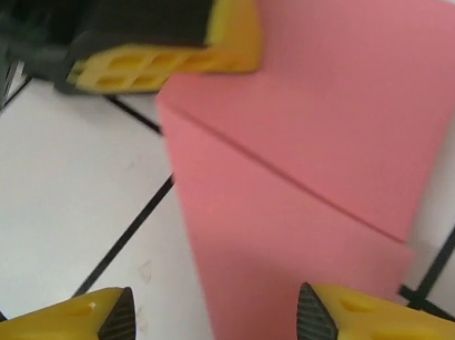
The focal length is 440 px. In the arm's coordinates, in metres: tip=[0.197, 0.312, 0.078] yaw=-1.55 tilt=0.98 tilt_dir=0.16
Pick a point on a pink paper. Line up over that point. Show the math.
Pink paper: pixel (346, 109)
Where the gripper would land: (253, 336)
Offset right in the picture ~ 0.043 m
Offset up in the picture ~ 0.082 m
Picture right, in the arm's axes = (cos(yaw), sin(yaw)) = (cos(-1.55), sin(-1.55)) = (0.021, -1.000)
Picture up, in the arm's axes = (-sin(yaw), cos(yaw)) = (1.000, 0.021)
Move = offset right * picture right + offset up * picture up = 0.043 * (0.021, -1.000) + 0.082 * (1.000, 0.021) = (0.083, -0.041) m
Goal = tip + move = (0.197, 0.312) + (0.083, -0.041) = (0.280, 0.271) m
Distance to move = sqrt(0.083**2 + (-0.041)**2) = 0.093 m
Lined up to begin with (within 0.02 m)? 0.093 >= 0.02, so no
